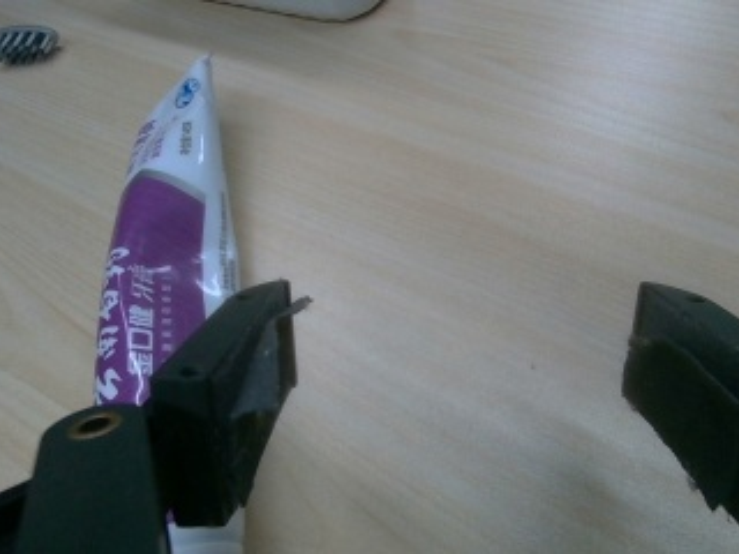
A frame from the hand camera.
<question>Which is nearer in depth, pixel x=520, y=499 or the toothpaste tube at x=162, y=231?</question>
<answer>Pixel x=520, y=499 sits closer.</answer>
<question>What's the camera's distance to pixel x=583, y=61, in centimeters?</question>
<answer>I'd say 20.8 cm.</answer>
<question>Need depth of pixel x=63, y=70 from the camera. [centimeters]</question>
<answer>Roughly 26.3 cm.</answer>
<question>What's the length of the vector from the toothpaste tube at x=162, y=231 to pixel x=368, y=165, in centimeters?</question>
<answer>Close to 7.8 cm.</answer>
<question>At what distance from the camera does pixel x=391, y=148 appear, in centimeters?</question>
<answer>The depth is 19.7 cm.</answer>
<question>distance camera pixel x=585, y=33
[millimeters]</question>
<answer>218 mm, roughly.</answer>
